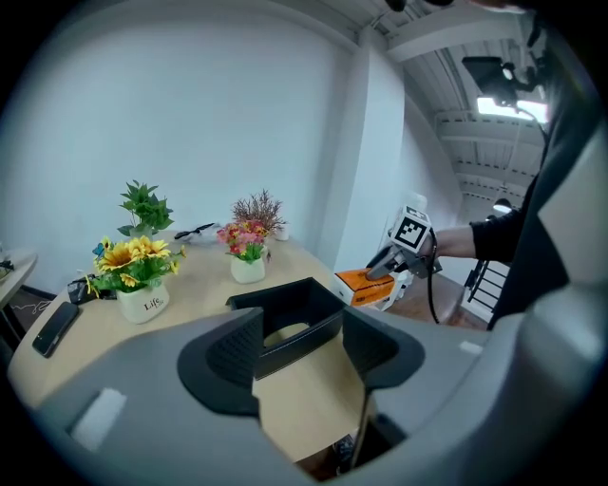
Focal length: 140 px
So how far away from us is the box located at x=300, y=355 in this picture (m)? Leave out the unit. 0.228
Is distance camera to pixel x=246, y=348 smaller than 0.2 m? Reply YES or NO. YES
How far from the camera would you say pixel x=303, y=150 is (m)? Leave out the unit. 0.943
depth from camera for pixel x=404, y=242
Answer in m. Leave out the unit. 0.261
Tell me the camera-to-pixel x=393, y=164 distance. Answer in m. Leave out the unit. 1.082
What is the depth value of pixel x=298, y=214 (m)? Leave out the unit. 1.107
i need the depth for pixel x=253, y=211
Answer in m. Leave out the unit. 0.576
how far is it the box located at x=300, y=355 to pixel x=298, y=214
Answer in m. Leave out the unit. 0.978
